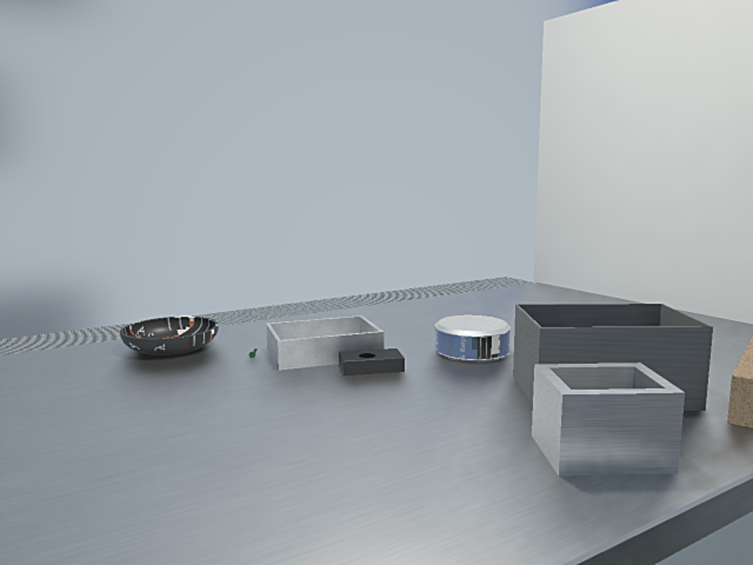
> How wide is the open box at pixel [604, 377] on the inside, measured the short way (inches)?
Around 2 inches
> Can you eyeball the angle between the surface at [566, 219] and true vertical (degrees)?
Around 0°
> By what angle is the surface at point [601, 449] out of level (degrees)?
Around 90°
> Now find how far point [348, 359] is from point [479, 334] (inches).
Around 6 inches
